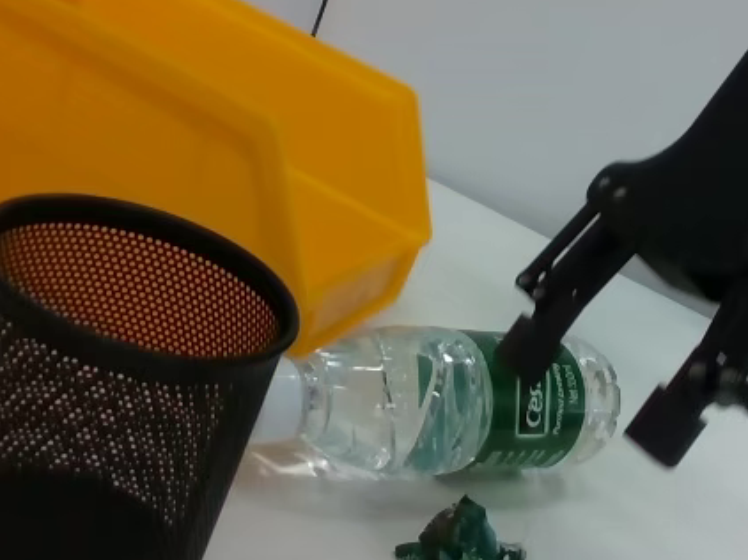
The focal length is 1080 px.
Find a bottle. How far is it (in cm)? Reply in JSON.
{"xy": [394, 401], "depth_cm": 40.9}
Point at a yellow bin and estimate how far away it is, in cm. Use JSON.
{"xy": [59, 62], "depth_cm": 40.9}
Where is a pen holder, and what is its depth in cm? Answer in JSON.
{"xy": [52, 449], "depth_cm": 26.4}
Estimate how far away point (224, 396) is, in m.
0.27
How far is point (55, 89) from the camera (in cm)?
41.5
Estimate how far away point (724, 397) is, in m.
0.33
